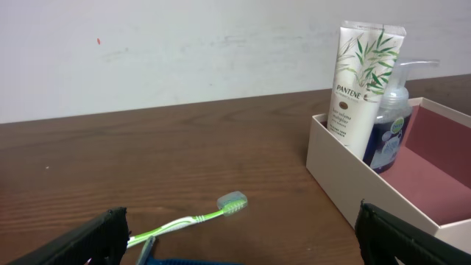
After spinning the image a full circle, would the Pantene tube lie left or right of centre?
right
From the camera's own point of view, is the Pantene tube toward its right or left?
right
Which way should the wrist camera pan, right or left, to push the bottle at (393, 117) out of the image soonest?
left
